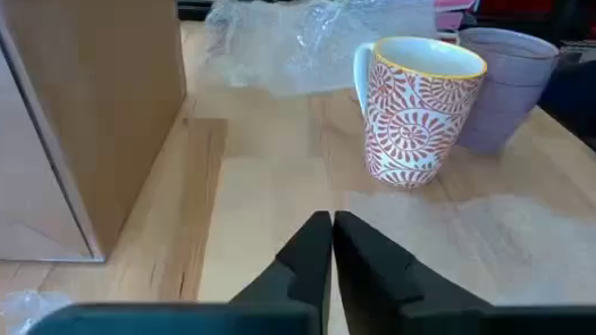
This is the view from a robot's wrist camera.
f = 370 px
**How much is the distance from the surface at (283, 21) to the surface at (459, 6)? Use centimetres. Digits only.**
35.4

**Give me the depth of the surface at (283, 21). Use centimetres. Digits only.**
43.0

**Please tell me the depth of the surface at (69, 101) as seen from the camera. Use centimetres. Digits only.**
18.8

